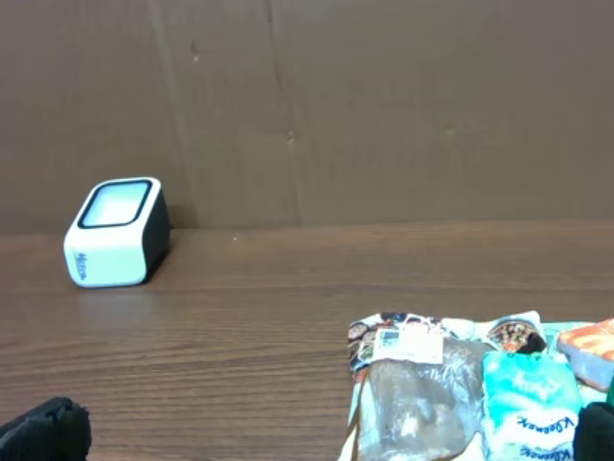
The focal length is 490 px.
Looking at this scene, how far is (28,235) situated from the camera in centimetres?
76.4

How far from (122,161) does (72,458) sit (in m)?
0.650

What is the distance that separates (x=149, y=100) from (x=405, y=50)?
32.6 centimetres

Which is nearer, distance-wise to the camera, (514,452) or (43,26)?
(514,452)

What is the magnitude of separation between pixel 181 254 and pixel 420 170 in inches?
12.40

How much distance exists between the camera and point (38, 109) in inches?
27.07

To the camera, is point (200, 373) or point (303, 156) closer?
point (200, 373)

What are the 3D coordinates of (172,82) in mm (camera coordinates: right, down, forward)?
(-166, -183, 627)

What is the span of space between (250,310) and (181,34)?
345mm

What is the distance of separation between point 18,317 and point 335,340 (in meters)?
0.345

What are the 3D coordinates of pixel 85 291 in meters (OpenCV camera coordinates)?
(-0.247, 0.069, 0.566)

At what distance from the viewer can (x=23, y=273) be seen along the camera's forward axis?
0.635 meters

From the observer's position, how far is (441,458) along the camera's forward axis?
0.256 metres

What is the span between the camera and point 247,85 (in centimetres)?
60.6

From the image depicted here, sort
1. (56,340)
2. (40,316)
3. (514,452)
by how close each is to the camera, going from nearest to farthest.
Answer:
(514,452) → (56,340) → (40,316)

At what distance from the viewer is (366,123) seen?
23.23 inches

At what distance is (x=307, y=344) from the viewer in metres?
0.417

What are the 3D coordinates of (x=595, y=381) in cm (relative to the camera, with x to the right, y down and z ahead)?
(17.0, 8.9, 27.5)

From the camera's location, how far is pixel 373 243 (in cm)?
58.1

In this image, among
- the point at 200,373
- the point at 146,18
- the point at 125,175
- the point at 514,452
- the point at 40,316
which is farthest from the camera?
the point at 125,175

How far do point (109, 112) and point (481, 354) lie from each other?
0.558 meters

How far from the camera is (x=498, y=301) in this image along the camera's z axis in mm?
435

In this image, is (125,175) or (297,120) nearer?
(297,120)
